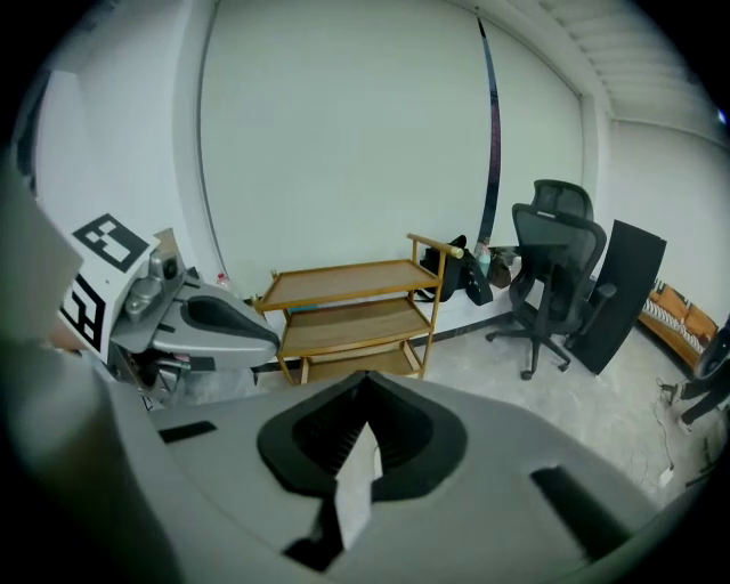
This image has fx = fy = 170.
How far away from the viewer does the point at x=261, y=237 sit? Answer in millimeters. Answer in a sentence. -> The distance between the lens and the point at x=261, y=237 is 819 millimeters.
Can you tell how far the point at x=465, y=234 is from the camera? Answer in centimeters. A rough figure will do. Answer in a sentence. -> Relative to the camera, the point at x=465, y=234 sits at a depth of 111 centimeters.
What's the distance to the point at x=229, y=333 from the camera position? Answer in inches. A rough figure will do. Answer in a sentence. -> The point at x=229, y=333 lies at roughly 5 inches from the camera.
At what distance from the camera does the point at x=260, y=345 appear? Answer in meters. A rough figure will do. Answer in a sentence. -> Relative to the camera, the point at x=260, y=345 sits at a depth of 0.13 meters.
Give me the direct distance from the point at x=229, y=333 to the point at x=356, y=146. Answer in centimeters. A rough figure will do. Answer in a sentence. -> The direct distance between the point at x=229, y=333 and the point at x=356, y=146 works out to 96 centimeters.
